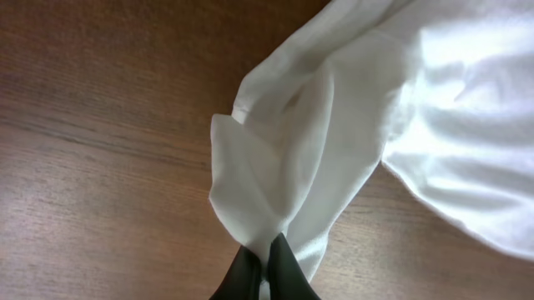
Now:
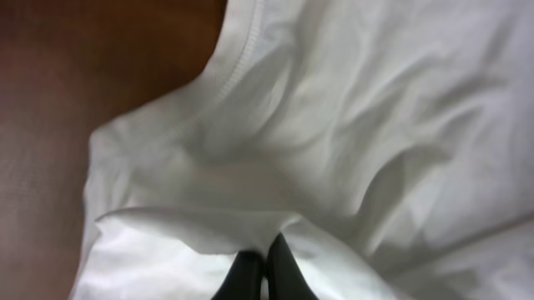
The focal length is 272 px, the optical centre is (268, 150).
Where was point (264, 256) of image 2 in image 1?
on the gripper
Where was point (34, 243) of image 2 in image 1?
out of view
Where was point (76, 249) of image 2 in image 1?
out of view
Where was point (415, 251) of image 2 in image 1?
out of view
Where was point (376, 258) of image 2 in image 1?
out of view
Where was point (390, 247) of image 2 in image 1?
out of view
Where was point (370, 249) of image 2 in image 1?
out of view
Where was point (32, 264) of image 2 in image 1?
out of view
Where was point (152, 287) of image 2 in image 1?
out of view
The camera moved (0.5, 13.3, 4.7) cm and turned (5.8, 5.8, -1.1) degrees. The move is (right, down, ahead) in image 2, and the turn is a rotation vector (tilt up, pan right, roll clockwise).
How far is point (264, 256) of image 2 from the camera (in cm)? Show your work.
Match in image 1: it moves with the camera, so can't triangulate
Estimated depth ~ 7.9 cm
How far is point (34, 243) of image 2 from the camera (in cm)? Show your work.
Match in image 1: out of view, so can't triangulate
Estimated depth ~ 17.1 cm
